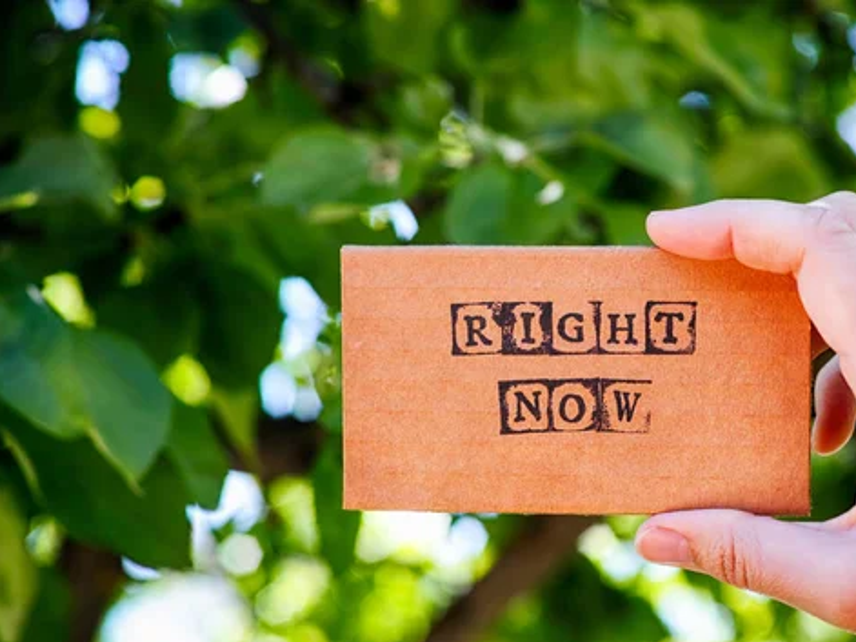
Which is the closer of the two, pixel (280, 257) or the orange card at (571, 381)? orange card at (571, 381)
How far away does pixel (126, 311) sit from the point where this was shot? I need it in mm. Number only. 449
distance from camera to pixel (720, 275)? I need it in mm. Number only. 360
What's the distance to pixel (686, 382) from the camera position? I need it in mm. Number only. 361
